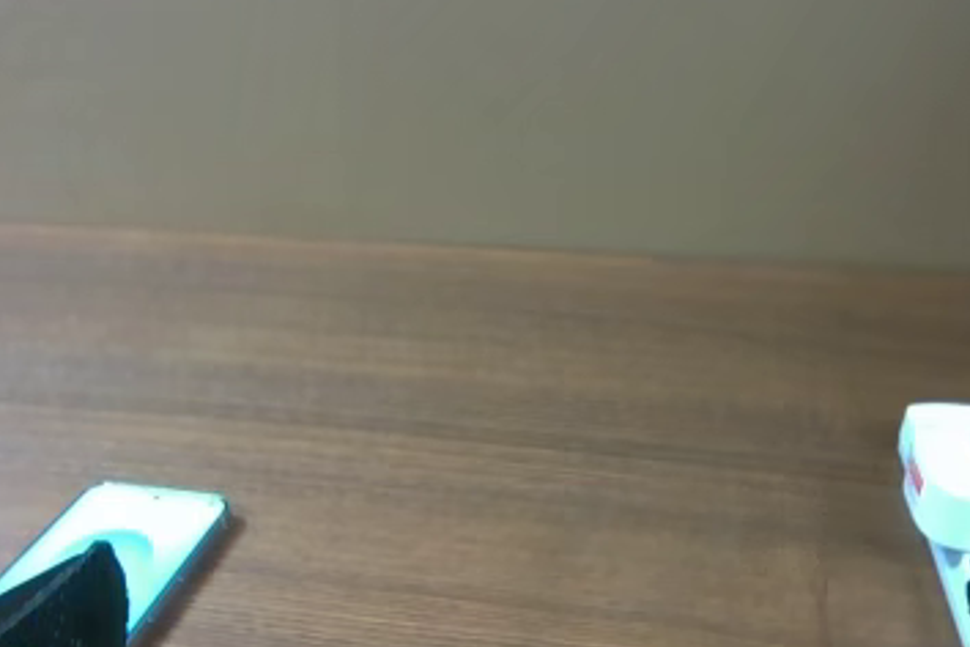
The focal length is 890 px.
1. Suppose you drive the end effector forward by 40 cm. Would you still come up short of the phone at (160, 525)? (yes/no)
no
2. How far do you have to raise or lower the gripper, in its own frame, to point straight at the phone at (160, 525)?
down: 17.5 cm
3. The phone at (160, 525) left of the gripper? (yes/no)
yes
